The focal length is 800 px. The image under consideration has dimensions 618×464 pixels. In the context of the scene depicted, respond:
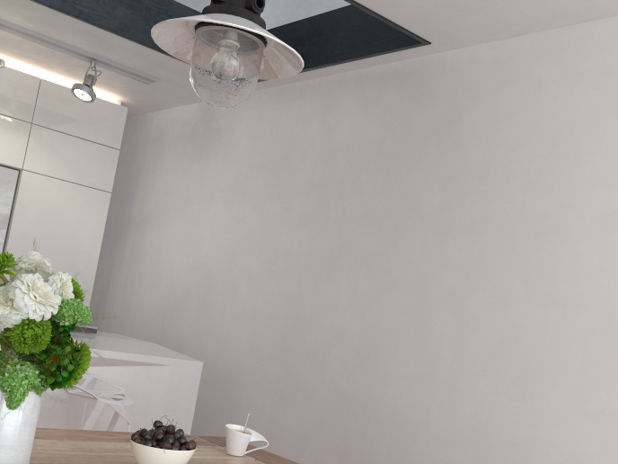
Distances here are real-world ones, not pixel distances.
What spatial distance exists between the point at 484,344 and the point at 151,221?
121 inches

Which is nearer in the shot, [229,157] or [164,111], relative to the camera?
[229,157]

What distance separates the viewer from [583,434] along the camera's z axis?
2.82 m

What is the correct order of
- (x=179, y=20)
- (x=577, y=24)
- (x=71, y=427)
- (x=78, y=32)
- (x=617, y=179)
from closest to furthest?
(x=179, y=20) < (x=617, y=179) < (x=577, y=24) < (x=71, y=427) < (x=78, y=32)

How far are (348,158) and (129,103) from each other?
2343 millimetres

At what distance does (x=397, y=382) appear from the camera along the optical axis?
3555 millimetres

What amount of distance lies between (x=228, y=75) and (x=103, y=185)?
3.94 m

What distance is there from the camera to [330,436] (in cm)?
381

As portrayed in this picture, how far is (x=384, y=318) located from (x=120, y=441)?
1.79 m

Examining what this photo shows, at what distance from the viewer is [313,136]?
4410 millimetres

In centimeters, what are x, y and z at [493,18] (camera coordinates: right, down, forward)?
(76, -88, 332)

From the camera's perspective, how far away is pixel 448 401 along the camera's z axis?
3313mm

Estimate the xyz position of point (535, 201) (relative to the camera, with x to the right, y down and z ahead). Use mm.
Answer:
(912, -121, 3194)

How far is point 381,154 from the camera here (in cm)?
396

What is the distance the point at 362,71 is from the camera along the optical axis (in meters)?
4.21

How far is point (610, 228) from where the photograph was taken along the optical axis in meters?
2.92

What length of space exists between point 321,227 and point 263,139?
0.85m

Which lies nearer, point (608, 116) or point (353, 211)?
point (608, 116)

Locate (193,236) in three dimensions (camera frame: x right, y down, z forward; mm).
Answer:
(-746, 27, 5173)

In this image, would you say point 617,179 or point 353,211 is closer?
point 617,179

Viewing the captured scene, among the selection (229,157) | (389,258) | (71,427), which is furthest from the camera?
(229,157)

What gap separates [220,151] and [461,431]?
2.61 metres

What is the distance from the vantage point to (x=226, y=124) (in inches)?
202
